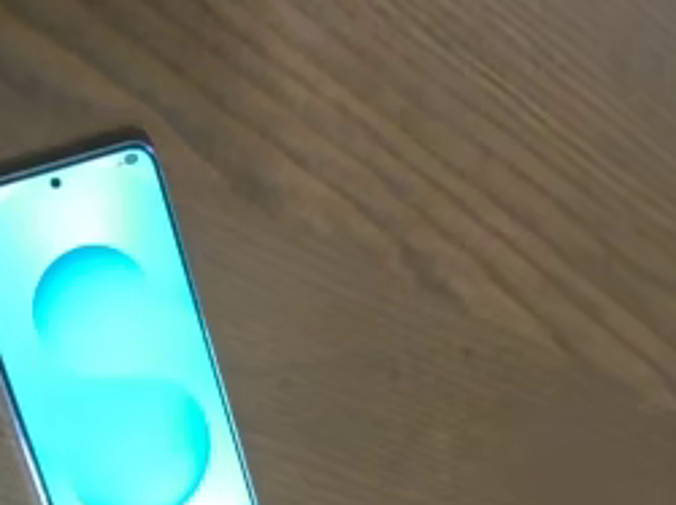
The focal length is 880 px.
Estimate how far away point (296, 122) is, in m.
0.312
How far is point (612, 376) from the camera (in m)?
0.407
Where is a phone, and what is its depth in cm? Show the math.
Position in the image: (63, 233)
Opposite edges: (11, 407), (209, 341)
Span in the image = sqrt((209 - 11)^2 + (407 - 341)^2) = 209 px
Actual span ≈ 6.8 cm
Distance = focal length * actual span / span in the image = 880 * 6.8 / 209 = 28.6 cm
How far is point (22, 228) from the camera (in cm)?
26.2
